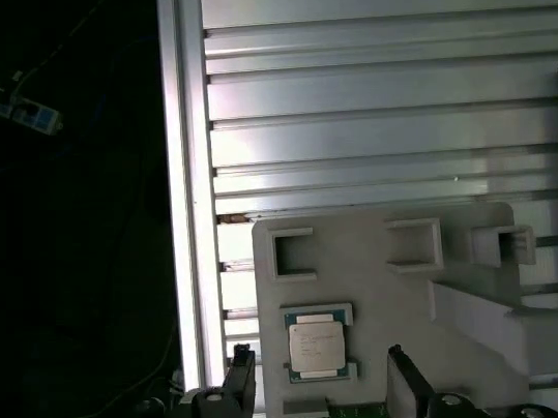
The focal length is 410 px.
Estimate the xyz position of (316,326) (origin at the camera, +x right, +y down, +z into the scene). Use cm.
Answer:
(2.9, 9.2, 31.9)

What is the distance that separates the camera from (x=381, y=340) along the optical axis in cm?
33.1

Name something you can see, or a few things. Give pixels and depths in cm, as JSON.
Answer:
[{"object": "cpu", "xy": [318, 344], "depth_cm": 31.8}, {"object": "narrow green strip", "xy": [355, 414], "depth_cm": 31.2}, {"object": "counter", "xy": [370, 87], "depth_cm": 34.7}]

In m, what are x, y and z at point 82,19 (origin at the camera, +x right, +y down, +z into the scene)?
(-0.567, -0.548, 1.192)

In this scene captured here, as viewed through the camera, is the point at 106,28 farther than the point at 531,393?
Yes

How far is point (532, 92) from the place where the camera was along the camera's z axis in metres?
0.34

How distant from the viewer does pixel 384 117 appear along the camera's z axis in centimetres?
34.6

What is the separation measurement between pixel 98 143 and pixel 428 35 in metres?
1.04

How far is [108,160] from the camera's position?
117.2 cm

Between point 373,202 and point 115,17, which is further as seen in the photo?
point 115,17

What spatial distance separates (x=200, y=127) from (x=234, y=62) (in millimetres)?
63

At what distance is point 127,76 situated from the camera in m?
1.19

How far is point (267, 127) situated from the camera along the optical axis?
348 millimetres

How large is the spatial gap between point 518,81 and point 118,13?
1171 mm

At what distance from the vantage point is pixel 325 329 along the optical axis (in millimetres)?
318

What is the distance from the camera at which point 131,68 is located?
3.891 feet

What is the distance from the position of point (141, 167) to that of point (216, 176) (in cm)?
89.5
